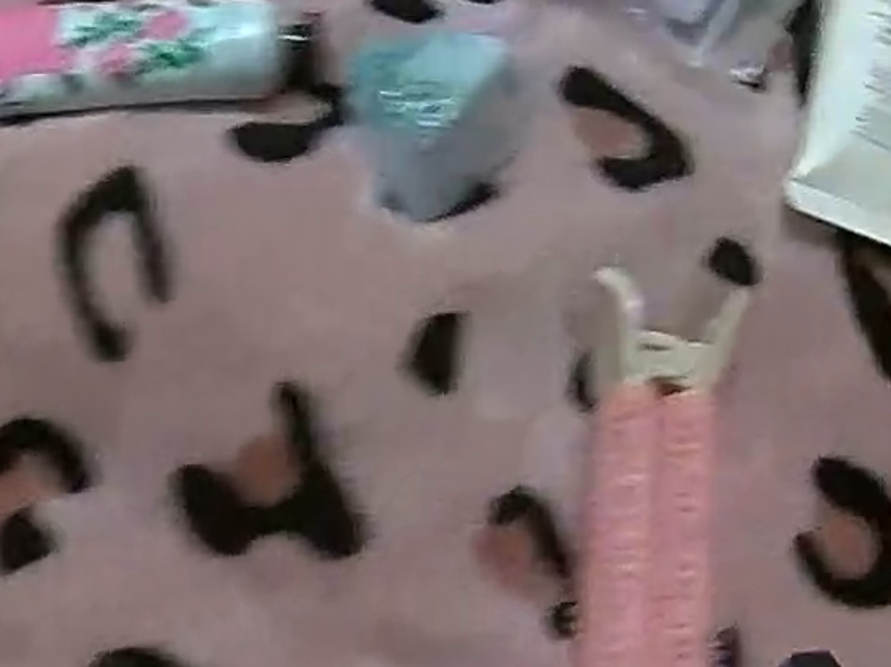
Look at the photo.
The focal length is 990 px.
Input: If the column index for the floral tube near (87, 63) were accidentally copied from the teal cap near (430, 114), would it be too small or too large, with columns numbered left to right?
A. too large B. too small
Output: A.
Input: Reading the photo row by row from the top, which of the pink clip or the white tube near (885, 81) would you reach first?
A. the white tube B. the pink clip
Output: A.
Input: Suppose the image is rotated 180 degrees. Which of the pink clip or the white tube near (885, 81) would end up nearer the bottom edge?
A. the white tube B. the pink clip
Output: A.
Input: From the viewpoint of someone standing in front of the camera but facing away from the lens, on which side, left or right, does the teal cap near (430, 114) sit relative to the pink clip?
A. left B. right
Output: A.
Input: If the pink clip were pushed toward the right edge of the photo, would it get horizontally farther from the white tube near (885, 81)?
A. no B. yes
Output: A.
